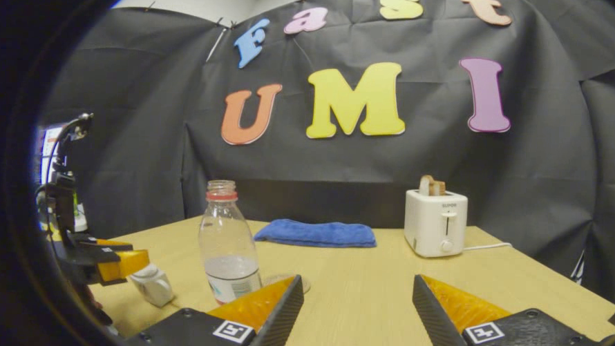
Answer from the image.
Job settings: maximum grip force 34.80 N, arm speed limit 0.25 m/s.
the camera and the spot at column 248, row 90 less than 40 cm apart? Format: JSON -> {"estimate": false}
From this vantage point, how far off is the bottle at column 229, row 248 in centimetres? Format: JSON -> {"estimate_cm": 18.3}
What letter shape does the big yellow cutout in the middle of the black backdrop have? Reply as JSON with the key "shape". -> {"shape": "M"}
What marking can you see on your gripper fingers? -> Each finger has a square black-and-white marker on it.
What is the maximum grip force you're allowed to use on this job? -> The maximum grip force is 34.80 N.
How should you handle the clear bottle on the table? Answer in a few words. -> Grip gently and keep it upright.
